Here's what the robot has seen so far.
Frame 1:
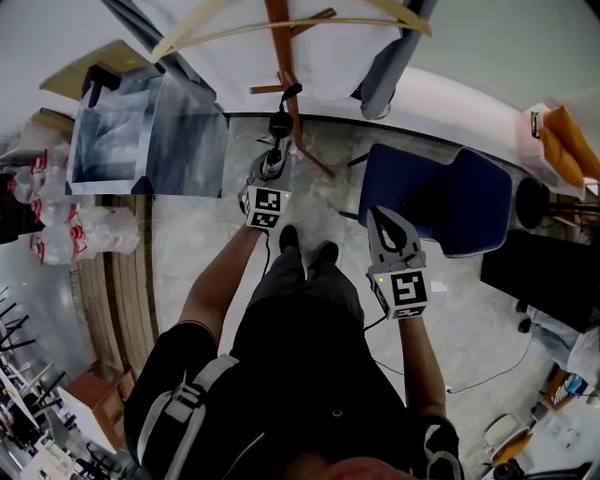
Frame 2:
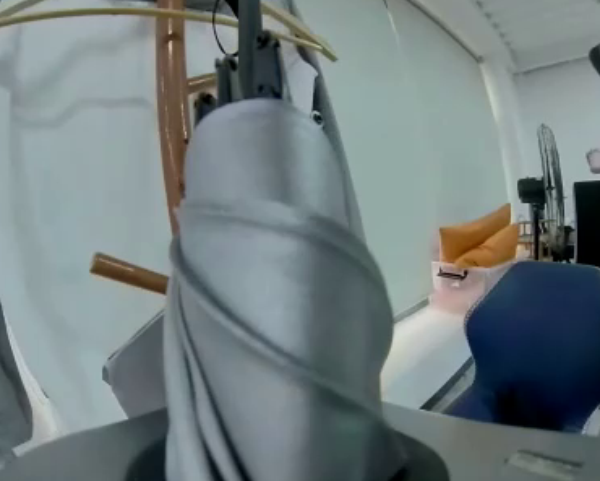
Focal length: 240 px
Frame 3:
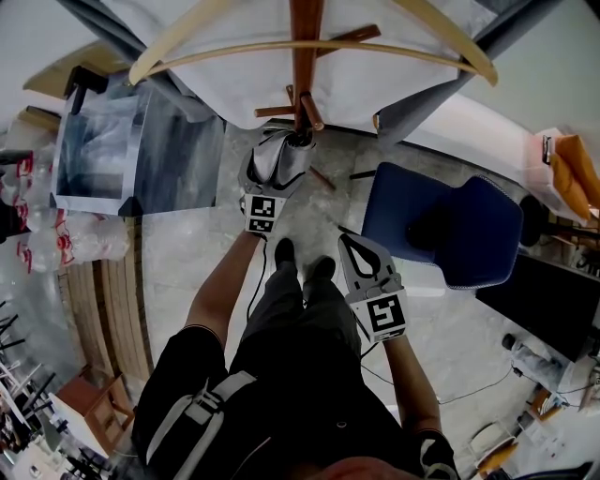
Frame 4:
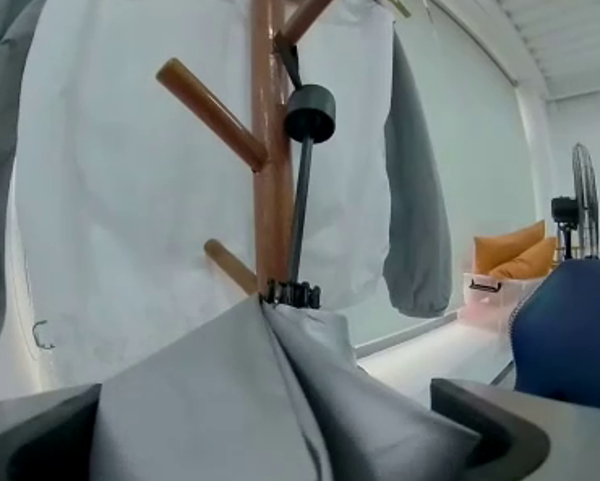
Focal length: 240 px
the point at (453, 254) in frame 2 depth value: 119.0 cm
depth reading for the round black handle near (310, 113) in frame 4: 16.5 cm
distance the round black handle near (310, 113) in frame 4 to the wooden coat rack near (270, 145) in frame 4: 3.8 cm
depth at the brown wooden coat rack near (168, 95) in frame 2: 20.7 cm
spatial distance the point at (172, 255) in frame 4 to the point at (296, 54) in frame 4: 20.6 cm
